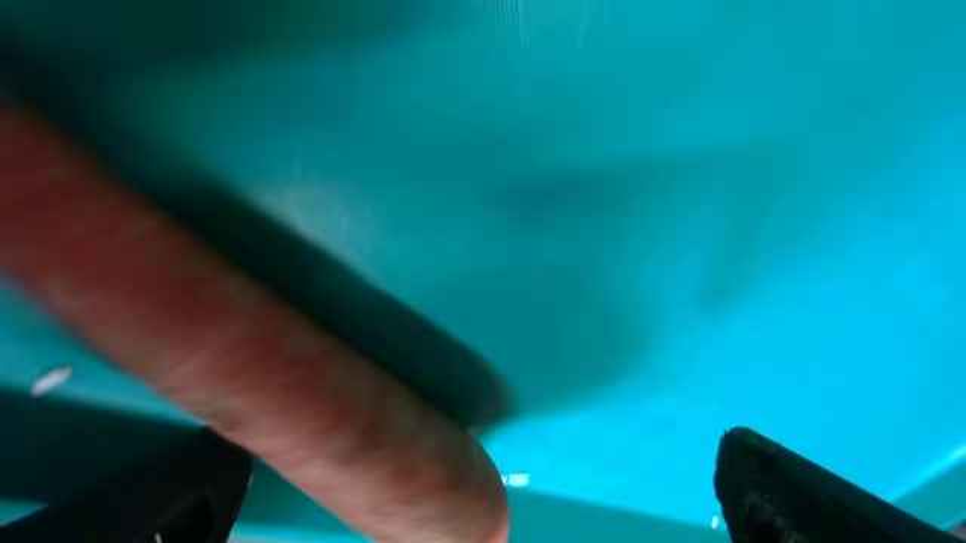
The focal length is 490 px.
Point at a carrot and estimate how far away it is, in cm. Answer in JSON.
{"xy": [172, 314], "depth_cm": 6.9}
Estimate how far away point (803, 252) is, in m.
0.11
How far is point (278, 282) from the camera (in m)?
0.08
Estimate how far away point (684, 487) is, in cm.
17.1
